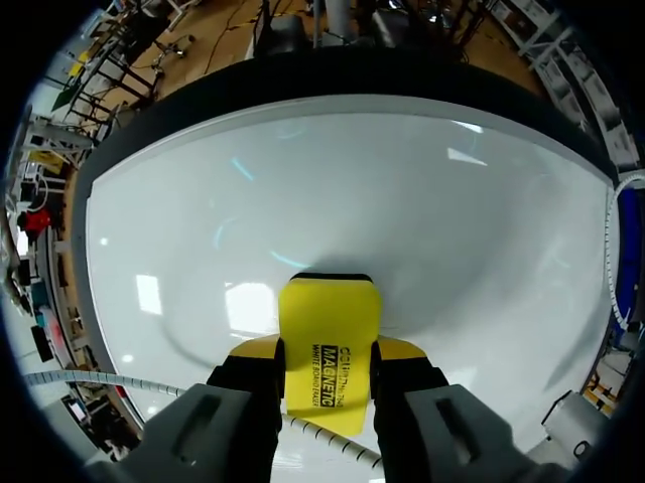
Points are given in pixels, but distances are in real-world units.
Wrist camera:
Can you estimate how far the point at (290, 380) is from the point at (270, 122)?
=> 15.4 cm
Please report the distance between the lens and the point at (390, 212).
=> 11.7 cm
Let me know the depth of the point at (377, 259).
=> 11.9 cm
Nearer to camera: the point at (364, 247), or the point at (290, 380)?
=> the point at (290, 380)
